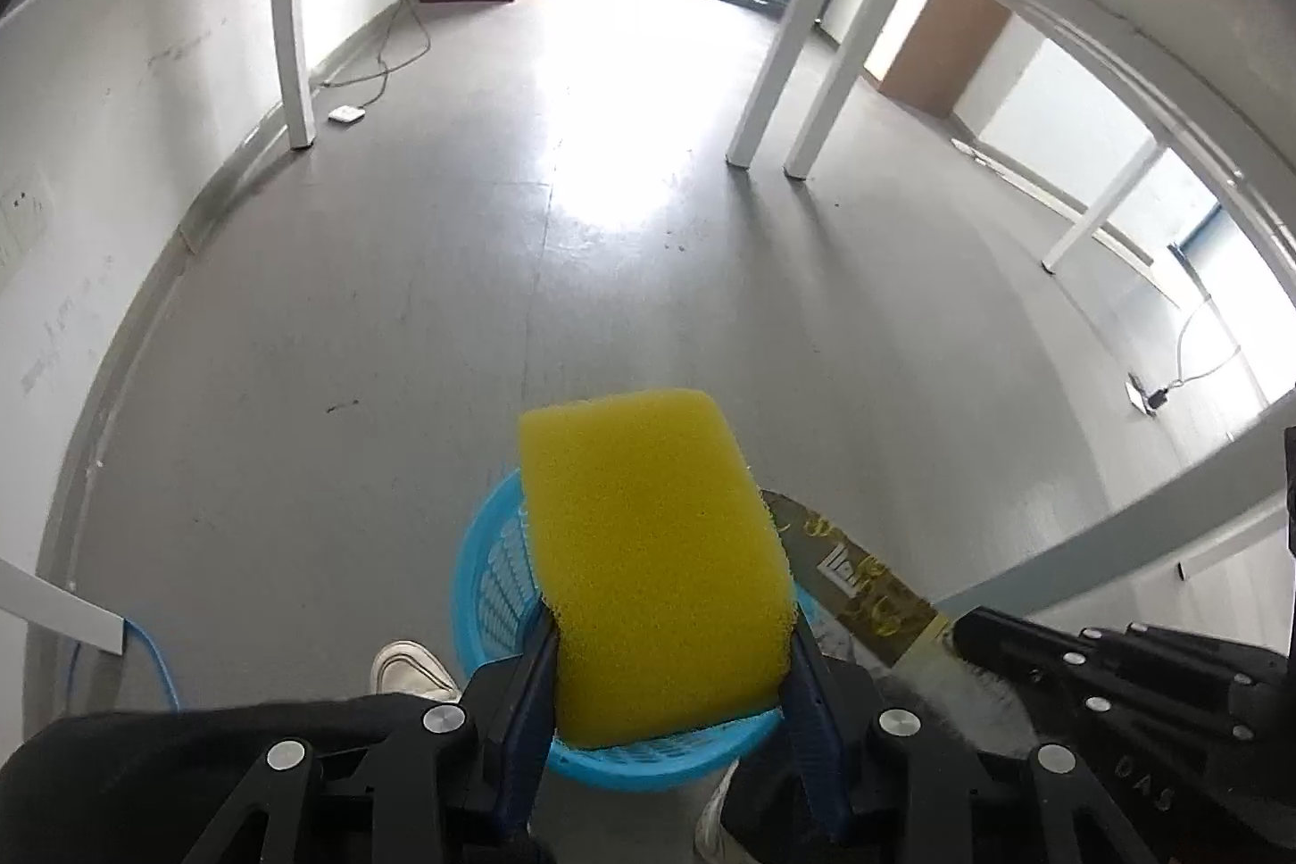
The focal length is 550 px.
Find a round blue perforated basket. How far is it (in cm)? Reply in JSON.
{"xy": [492, 594], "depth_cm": 40.6}
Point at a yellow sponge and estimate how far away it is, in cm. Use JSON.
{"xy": [655, 550], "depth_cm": 11.8}
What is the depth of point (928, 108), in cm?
175.7
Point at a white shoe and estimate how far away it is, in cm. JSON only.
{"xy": [402, 667], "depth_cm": 46.9}
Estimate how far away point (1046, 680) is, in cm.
12.5
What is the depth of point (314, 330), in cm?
65.0
